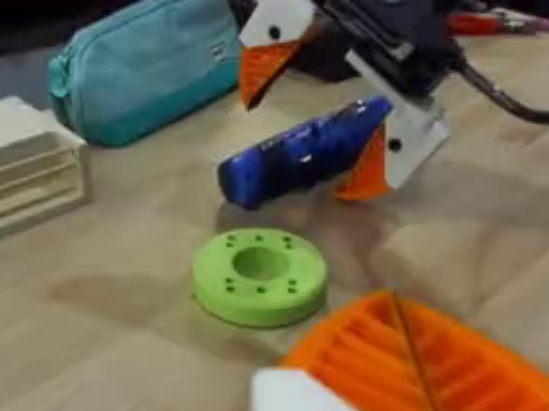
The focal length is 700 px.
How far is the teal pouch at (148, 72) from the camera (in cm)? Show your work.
Physical size ≈ 10.5 cm
Edges: (118, 11), (172, 120)
Apparent size = sqrt((172 - 118)^2 + (120 - 11)^2) = 122 px
Depth = focal length * physical size / apparent size = 700 * 10.5 / 122 = 60.2 cm
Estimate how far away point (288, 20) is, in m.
0.502
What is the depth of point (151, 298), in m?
0.462
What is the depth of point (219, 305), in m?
0.436
